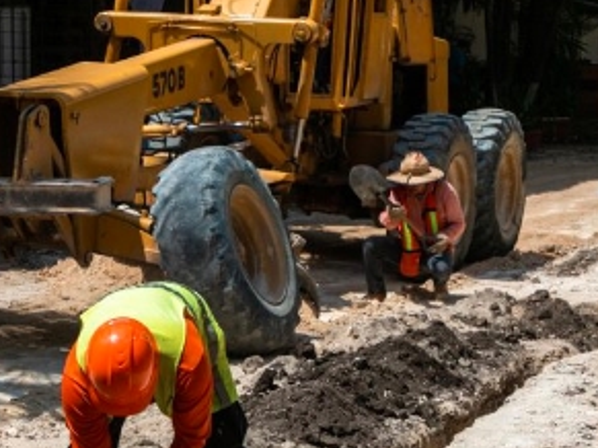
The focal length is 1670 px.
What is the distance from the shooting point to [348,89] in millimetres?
12091

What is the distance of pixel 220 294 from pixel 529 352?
221cm

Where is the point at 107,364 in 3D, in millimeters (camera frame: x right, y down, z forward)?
(-553, 408, 4810)

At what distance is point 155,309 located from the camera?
5071 millimetres

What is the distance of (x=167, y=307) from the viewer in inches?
202

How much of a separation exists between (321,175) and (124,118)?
3.30 metres

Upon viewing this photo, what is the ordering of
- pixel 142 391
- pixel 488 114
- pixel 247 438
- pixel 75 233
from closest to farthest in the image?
pixel 142 391 < pixel 247 438 < pixel 75 233 < pixel 488 114

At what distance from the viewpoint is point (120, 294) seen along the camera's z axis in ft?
17.0

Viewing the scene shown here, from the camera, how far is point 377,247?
11.9 metres

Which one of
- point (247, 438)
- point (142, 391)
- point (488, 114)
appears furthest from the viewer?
point (488, 114)

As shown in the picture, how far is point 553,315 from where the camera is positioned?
36.3 feet

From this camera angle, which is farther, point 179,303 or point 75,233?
point 75,233

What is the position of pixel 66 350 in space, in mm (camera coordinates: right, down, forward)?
(-1355, 738, 9674)

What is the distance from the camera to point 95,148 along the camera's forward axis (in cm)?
943

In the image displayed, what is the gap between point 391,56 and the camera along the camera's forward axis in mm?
12984

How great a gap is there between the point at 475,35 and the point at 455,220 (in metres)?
20.8

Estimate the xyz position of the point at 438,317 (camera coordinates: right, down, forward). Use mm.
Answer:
(883, 593, 10657)

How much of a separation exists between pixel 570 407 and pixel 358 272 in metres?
4.60

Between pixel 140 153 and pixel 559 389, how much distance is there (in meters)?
2.84

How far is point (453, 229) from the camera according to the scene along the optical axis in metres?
11.9

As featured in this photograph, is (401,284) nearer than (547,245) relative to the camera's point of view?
Yes

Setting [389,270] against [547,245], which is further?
[547,245]

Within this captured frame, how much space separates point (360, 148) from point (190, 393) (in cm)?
802
